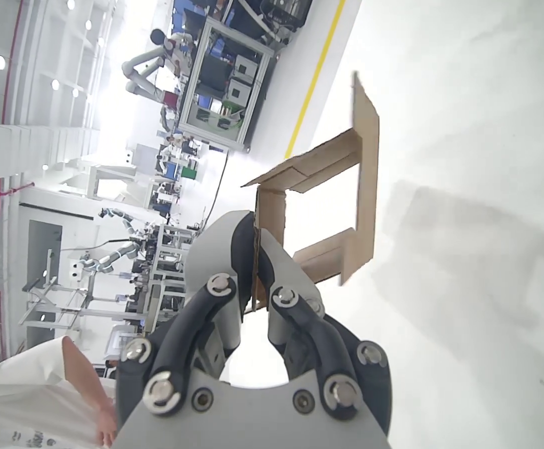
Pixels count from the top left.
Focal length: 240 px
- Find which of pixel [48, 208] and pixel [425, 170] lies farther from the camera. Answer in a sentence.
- Pixel [48, 208] lies farther out.
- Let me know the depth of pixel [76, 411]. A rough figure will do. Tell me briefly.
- Approximately 0.7 m.
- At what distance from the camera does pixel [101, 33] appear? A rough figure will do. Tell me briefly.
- 5.9 m or so.
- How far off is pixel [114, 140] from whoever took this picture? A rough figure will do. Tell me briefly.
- Approximately 6.6 m.
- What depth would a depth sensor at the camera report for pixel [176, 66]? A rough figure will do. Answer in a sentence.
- It's roughly 3.2 m from the lens.
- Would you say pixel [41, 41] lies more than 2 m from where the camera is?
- Yes.
